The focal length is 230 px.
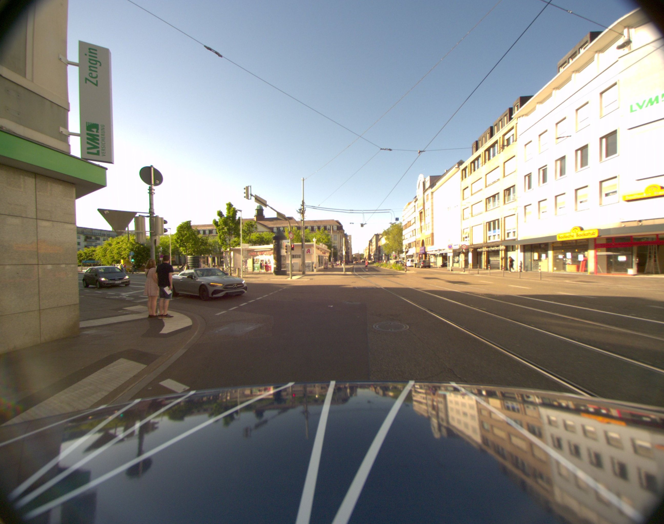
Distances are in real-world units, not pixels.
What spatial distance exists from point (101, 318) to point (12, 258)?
4.11 m

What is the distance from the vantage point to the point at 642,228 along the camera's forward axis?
13075 mm

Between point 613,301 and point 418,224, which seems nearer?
point 613,301

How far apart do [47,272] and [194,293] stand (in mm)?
5750

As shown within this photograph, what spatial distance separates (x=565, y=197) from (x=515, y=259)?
6.95m

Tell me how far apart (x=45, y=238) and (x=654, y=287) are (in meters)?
22.9

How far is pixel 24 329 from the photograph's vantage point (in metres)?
4.26

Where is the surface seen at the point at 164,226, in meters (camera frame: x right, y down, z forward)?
(-5.40, -1.21, 7.43)

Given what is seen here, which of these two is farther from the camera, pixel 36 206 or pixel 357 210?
pixel 357 210

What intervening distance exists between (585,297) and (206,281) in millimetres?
15462

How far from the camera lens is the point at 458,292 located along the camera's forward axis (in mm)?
11100

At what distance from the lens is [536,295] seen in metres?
9.80

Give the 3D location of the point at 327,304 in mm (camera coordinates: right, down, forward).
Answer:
(-235, 1483, 8709)

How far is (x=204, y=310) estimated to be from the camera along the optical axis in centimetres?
850

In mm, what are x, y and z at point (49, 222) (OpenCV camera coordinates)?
(-5623, -831, 4623)

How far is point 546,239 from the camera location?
18.9m

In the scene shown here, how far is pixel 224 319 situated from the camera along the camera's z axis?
23.0 ft

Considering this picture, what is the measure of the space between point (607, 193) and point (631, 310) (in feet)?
48.9

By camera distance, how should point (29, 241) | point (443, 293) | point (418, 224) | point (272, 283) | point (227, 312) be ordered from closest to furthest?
point (29, 241)
point (227, 312)
point (443, 293)
point (272, 283)
point (418, 224)

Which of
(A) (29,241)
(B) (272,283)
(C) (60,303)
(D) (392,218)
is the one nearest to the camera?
(A) (29,241)

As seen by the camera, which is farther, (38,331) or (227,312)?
(227,312)

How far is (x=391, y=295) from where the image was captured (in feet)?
34.4

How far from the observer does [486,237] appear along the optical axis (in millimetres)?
30810
